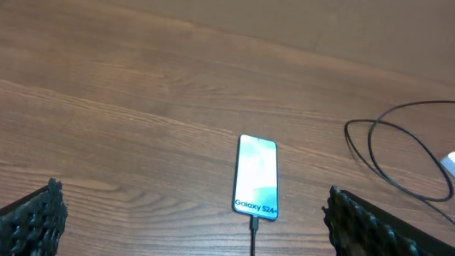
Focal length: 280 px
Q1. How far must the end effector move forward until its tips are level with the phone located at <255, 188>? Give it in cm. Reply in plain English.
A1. It's 29.2 centimetres.

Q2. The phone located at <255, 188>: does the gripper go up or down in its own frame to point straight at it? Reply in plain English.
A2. It's down in the gripper's frame.

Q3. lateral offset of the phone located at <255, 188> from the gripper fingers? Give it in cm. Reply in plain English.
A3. Something like 9.8 centimetres to the right.

